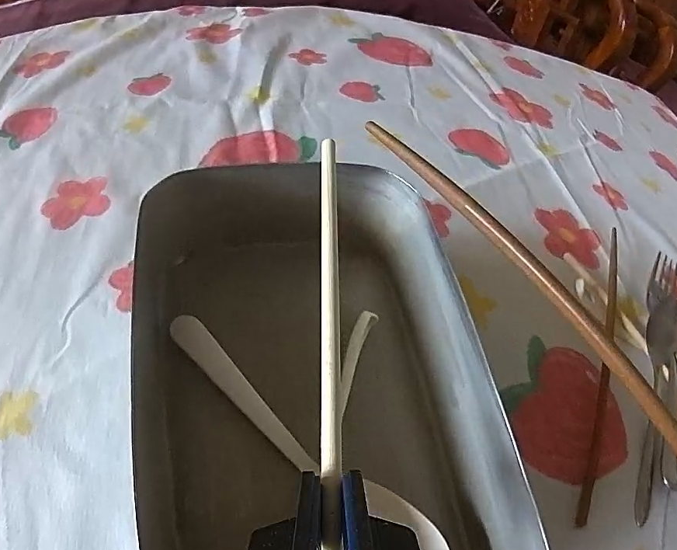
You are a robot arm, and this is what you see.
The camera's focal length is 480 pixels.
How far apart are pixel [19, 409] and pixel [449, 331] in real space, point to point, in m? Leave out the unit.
0.19
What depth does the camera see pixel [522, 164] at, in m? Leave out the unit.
0.35
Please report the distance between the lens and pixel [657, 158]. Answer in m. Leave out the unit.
0.45
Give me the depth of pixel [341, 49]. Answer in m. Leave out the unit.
0.43
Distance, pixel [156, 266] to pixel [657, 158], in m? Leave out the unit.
0.52
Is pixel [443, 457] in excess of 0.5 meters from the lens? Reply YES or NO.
NO.
